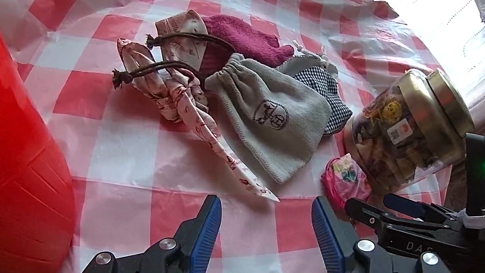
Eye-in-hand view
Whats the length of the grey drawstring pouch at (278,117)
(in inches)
Around 4.9 inches.
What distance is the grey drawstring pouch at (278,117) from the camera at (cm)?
Around 21.9 centimetres.
